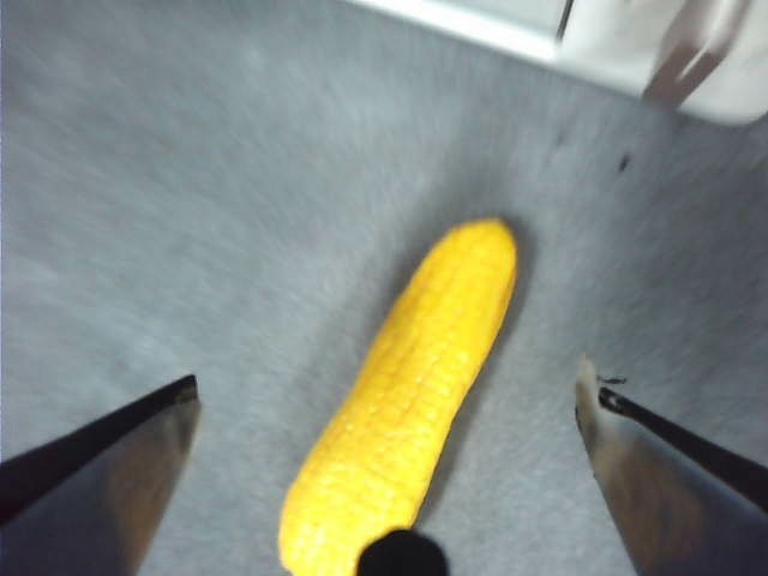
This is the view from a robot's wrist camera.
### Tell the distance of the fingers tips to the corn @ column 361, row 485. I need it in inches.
I estimate 1.8 inches.

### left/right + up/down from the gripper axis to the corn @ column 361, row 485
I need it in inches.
Go 0.4 inches left and 1.6 inches down.

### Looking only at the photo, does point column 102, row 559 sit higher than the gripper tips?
No.

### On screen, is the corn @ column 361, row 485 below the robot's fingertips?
Yes.

